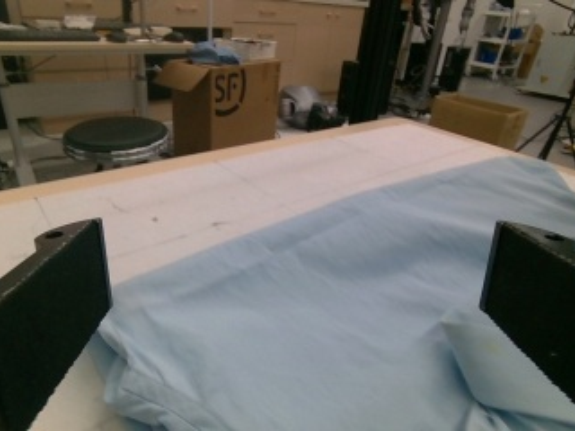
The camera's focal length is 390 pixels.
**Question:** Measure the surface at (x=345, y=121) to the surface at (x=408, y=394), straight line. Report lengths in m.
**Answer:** 2.534

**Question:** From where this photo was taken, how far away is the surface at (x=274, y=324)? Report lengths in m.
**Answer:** 0.238

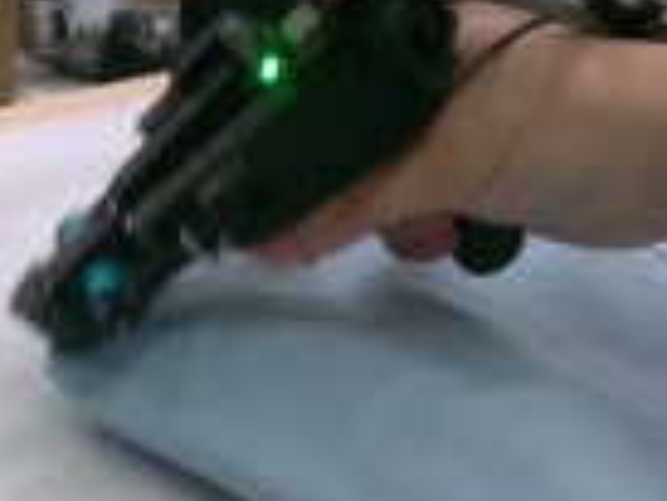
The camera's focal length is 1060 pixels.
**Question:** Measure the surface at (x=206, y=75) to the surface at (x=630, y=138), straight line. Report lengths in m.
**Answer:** 0.111

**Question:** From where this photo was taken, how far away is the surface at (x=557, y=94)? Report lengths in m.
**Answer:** 0.277

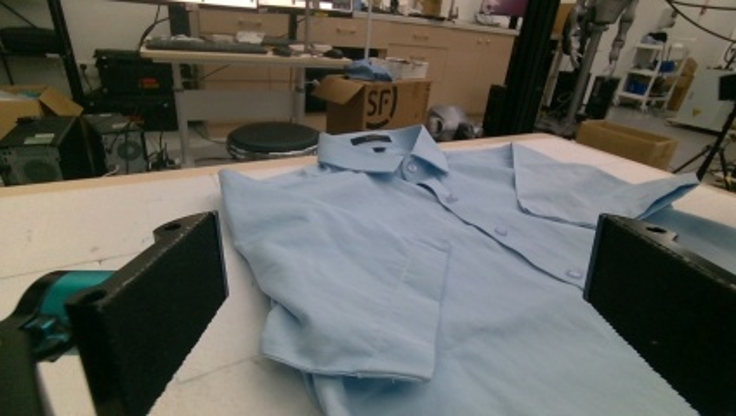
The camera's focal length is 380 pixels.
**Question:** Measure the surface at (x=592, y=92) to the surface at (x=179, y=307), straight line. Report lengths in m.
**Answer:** 4.345

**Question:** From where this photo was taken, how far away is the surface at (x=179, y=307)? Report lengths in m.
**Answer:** 0.074

